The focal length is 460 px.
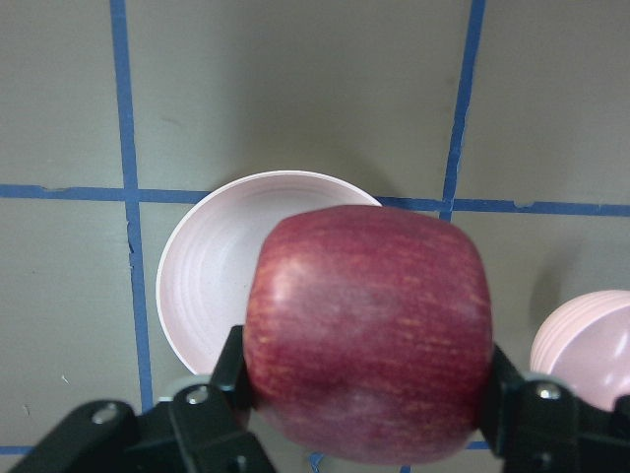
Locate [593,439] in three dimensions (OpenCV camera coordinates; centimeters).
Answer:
(5.8, 4.4, 9.8)

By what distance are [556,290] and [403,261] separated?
33.1cm

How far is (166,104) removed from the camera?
324 millimetres

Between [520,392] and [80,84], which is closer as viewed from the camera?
[520,392]

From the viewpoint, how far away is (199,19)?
30.8 cm

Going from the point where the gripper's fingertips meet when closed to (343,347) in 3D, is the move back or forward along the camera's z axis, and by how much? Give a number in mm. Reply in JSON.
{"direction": "back", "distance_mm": 47}

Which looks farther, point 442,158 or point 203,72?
point 442,158

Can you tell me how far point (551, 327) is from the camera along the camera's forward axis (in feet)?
1.12

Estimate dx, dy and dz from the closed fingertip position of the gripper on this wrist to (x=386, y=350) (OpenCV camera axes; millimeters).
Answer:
(4, -11, -47)

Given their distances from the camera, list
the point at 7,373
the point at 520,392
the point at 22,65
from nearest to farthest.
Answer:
the point at 520,392 → the point at 22,65 → the point at 7,373

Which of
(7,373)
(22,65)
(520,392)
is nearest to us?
(520,392)

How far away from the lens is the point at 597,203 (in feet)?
1.22

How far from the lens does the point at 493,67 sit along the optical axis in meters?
0.33

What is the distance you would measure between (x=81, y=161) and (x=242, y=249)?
0.433 ft

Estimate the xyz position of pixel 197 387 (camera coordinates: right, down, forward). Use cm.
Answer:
(-3.0, 3.7, 11.1)

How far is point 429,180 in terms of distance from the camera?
0.35 m

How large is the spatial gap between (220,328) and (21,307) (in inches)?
6.26

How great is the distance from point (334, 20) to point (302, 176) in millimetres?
108

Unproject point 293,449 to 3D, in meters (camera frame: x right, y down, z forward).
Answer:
(-0.027, 0.200, 0.428)

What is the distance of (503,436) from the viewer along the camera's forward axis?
0.373ft

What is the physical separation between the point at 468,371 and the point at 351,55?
0.26 m

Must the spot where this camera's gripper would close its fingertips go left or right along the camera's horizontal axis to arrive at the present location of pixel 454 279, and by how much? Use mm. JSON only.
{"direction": "right", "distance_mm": 22}

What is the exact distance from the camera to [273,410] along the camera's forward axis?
12.2cm

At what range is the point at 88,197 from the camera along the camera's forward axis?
13.40 inches

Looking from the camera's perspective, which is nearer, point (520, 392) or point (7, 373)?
point (520, 392)

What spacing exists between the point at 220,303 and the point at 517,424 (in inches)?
11.66

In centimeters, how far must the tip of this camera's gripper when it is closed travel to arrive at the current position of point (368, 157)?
21.1
